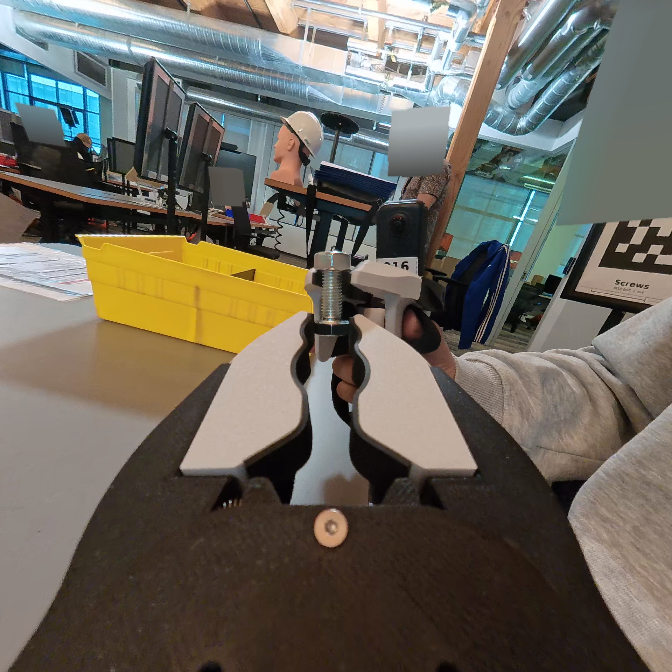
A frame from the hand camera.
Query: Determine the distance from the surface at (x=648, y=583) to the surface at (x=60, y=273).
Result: Best guess: 76 centimetres.
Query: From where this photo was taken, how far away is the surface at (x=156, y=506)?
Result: Maybe 6 centimetres.
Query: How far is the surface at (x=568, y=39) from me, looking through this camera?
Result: About 195 centimetres from the camera.
